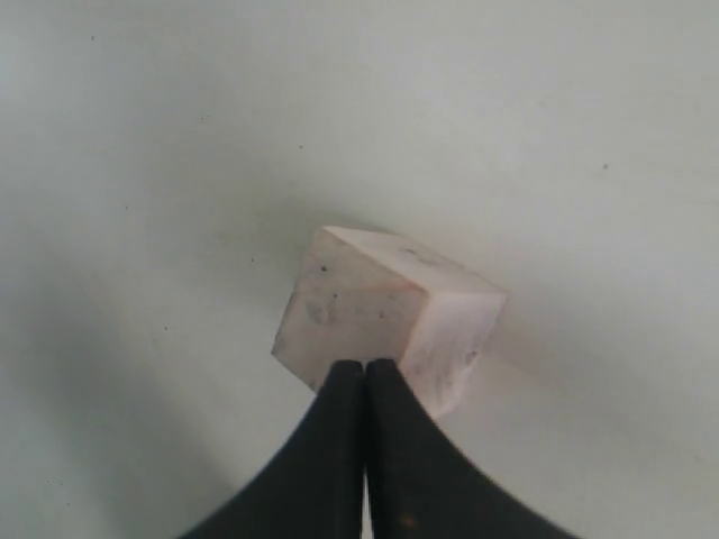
* **farther item, the spot at pixel [388, 138] vs the spot at pixel [76, 67]:** spot at pixel [76, 67]
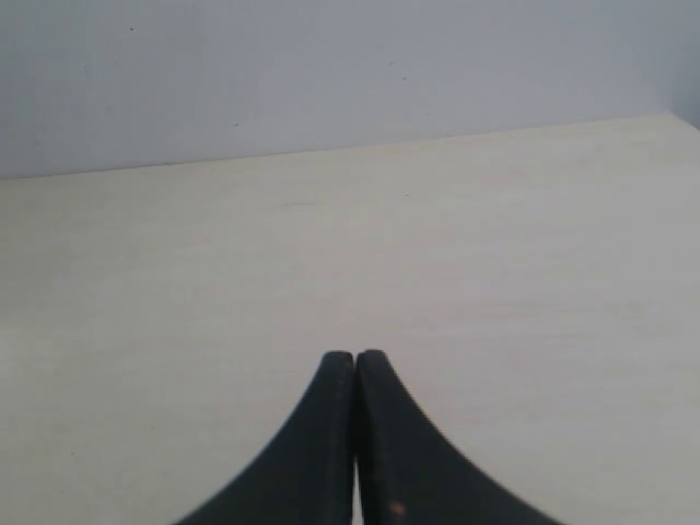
* **farther item, the spot at pixel [340, 480] vs the spot at pixel [406, 289]:** spot at pixel [406, 289]
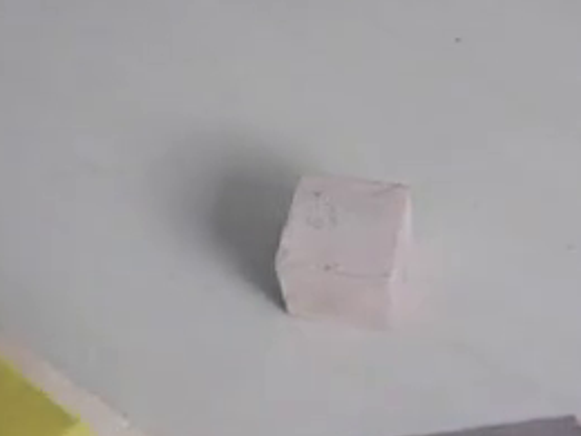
* **farther item, the spot at pixel [298, 412] vs the spot at pixel [139, 133]:** spot at pixel [139, 133]
